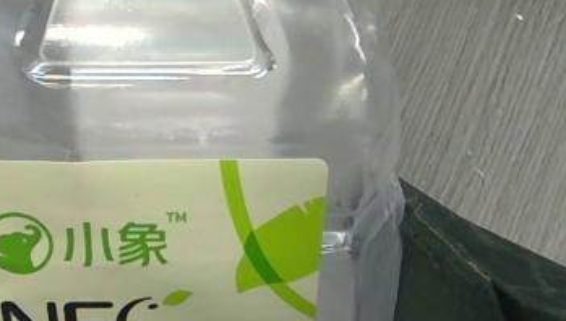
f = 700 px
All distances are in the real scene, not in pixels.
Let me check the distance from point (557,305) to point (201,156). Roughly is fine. 4 centimetres
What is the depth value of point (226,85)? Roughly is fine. 8 centimetres
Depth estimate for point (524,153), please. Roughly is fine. 33 centimetres
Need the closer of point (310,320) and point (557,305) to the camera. Point (557,305)
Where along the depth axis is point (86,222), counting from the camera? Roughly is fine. 9 centimetres
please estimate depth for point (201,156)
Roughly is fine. 9 centimetres
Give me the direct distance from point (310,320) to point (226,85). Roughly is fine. 4 centimetres
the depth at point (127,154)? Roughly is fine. 8 centimetres
